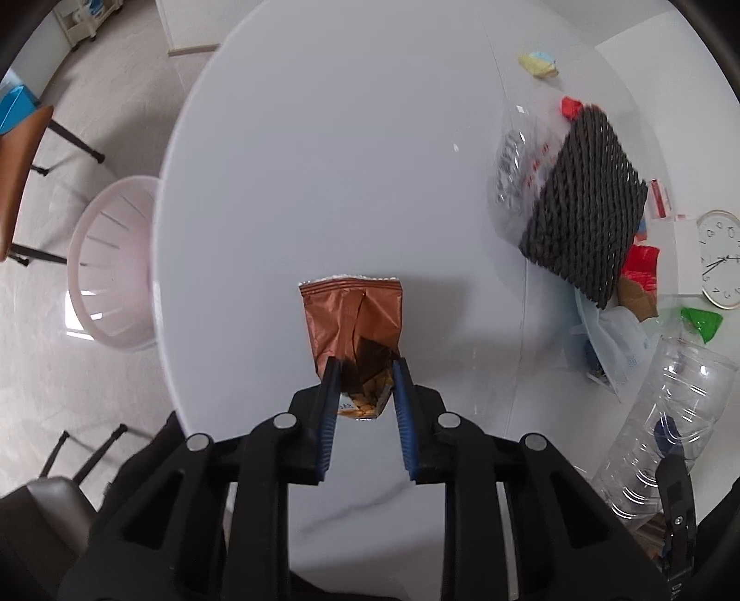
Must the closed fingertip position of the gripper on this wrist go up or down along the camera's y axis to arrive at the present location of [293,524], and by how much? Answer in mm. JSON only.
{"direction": "down", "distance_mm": 107}

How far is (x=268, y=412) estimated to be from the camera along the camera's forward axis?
134mm

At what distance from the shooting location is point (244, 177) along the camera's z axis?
129 millimetres

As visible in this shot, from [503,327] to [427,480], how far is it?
0.138m

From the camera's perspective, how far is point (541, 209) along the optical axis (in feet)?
0.504

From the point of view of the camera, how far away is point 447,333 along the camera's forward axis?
162 millimetres

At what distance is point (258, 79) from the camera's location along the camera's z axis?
0.416ft

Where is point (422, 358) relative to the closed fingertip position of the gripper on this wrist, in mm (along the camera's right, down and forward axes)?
(33, -3, 27)

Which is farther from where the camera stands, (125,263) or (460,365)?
(125,263)

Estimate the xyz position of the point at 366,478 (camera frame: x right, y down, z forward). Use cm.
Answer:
(0.1, 10.7, 15.0)

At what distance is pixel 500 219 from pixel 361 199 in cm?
9.7

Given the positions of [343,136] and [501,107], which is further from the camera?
[501,107]

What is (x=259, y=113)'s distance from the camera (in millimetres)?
129

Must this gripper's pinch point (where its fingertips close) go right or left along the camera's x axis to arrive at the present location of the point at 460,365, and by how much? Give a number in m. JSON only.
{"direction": "right", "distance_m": 0.058}

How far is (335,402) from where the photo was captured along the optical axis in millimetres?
95

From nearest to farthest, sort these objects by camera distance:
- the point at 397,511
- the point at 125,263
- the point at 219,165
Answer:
the point at 219,165 → the point at 397,511 → the point at 125,263

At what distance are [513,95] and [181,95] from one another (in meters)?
1.187

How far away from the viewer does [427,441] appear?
70 mm

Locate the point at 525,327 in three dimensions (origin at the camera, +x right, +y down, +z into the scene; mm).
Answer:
(114, 18, 180)

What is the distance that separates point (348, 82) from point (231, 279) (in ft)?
0.465

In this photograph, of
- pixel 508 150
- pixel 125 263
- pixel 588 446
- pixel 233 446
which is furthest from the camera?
pixel 125 263

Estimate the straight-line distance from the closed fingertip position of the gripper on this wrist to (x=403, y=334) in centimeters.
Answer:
3.6

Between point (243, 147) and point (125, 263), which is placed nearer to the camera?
point (243, 147)

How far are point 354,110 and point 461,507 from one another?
0.620ft

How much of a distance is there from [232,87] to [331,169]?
0.089m

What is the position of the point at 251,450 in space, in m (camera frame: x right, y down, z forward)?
(-0.029, 0.038, 0.062)

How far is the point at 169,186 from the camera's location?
0.117 meters
